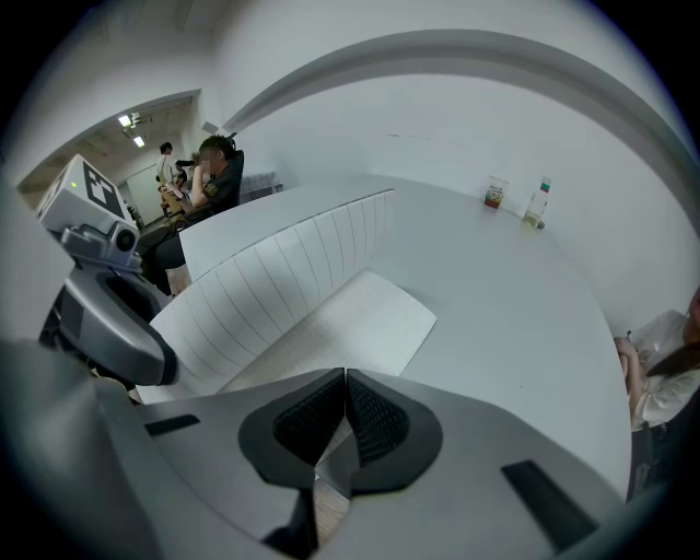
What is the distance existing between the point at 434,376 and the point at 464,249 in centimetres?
21.5

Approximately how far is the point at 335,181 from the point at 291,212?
0.438m

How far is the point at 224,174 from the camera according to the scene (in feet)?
2.572

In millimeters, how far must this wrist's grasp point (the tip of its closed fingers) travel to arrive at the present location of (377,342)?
38

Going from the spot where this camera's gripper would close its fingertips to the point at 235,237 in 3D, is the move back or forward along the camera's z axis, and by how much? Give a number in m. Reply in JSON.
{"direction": "forward", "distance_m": 0.164}

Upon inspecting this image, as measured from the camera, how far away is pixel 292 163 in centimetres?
119.7

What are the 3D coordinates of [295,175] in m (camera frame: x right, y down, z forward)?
(-0.438, -0.988, 1.257)

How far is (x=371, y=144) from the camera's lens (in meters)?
0.759

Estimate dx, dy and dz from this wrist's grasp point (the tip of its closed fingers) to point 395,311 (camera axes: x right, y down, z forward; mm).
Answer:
(52, -32, 39)

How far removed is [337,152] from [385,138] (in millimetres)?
355

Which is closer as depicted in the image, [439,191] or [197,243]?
[197,243]

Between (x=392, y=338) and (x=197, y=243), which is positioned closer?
(x=392, y=338)

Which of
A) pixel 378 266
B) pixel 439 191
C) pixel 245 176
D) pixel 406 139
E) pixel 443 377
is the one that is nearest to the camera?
pixel 443 377

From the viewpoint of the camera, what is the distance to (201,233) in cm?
31.1

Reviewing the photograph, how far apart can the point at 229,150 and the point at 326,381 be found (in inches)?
57.66

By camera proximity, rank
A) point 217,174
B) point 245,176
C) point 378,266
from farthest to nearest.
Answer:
point 245,176 → point 217,174 → point 378,266

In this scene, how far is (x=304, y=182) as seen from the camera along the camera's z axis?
1.242m

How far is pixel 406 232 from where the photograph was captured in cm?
26.5

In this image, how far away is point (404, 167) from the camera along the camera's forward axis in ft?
2.410

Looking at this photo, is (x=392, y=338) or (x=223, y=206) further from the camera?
(x=223, y=206)

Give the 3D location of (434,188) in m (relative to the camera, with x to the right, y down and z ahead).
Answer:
(0.391, -0.438, 0.614)

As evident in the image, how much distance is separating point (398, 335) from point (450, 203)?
0.514 meters

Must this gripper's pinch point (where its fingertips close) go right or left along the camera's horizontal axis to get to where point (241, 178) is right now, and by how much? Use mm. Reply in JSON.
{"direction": "left", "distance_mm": 708}

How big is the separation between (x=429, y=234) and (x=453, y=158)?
2.230ft

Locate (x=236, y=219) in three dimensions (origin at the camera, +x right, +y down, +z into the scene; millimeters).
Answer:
(-271, -171, 351)

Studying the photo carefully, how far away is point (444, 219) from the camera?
324 millimetres

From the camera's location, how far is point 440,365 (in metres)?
0.108
